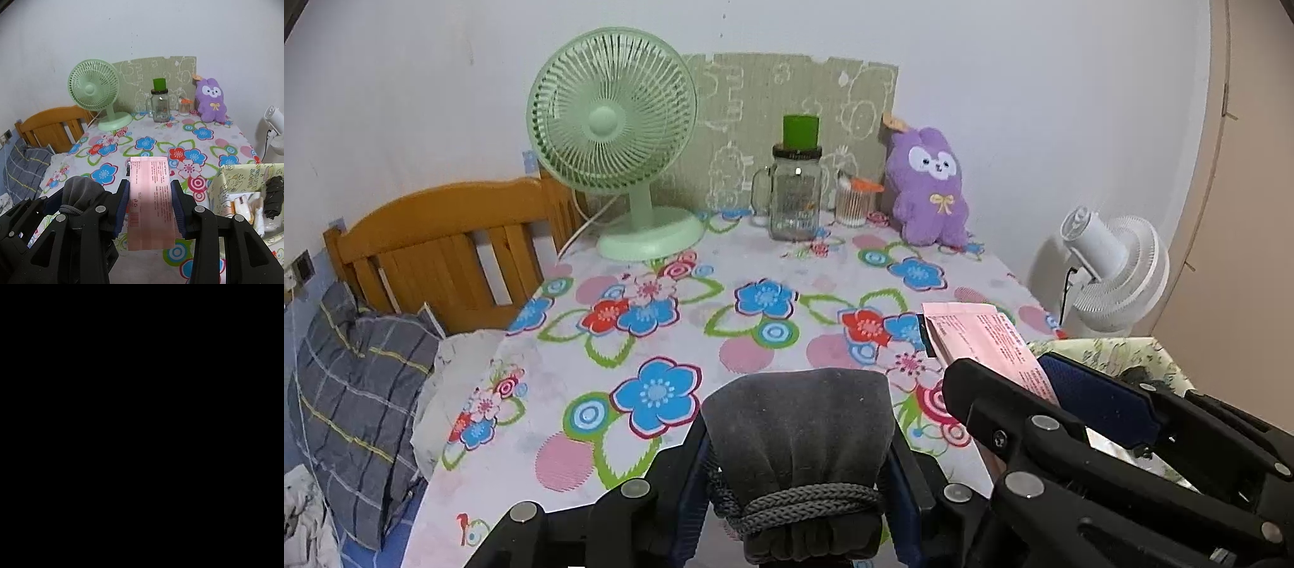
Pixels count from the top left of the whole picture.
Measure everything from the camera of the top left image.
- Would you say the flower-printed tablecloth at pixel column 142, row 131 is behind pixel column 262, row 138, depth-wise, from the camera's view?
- no
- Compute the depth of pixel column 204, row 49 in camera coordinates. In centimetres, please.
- 47.9 centimetres
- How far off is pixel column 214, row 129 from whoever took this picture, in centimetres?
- 48.3 centimetres
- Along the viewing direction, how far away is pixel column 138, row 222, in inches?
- 3.8 inches
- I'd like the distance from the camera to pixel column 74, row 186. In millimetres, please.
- 120 millimetres
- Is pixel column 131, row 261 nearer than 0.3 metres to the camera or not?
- yes
